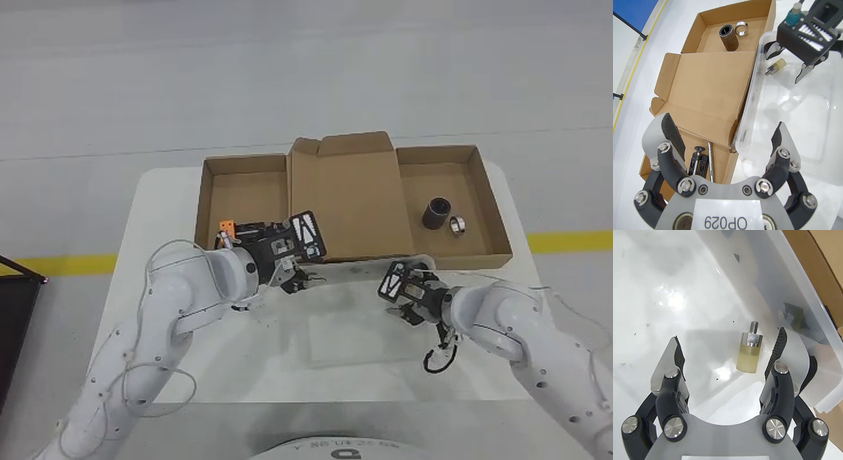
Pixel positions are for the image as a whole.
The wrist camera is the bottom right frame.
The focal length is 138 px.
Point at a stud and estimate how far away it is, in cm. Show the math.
Pixel: (749, 354)
Edge pixels: (745, 372), (755, 321)
Apparent span = √((755 − 745)² + (372 − 321)²) = 52 px
Real span ≈ 6.1 cm
Distance from the camera = focal length × real span / apparent span = 138 × 6.1 / 52 = 16.2 cm
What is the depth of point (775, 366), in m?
0.08
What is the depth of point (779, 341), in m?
0.10
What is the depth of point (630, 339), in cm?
15.6
